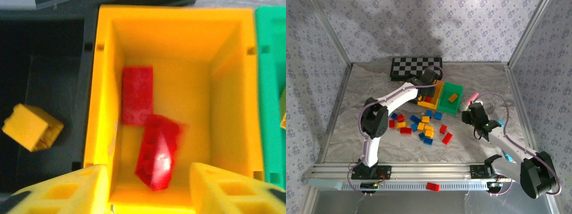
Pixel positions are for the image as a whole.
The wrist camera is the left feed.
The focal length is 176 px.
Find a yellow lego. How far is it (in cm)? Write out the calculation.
Pixel: (32, 127)
Endpoints: (11, 113), (53, 142)
Size in the image = √((53 − 11)² + (142 − 113)²) = 51 px
Physical size ≈ 5.1 cm
Depth = focal length × physical size / size in the image = 176 × 5.1 / 51 = 17.6 cm
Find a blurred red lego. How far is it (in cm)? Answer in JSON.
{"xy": [157, 151], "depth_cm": 14.8}
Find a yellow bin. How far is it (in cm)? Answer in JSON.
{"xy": [103, 111], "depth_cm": 13.5}
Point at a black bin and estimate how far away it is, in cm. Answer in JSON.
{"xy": [49, 80], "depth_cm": 21.3}
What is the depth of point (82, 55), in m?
0.135
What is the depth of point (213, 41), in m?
0.161
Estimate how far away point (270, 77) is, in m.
0.123
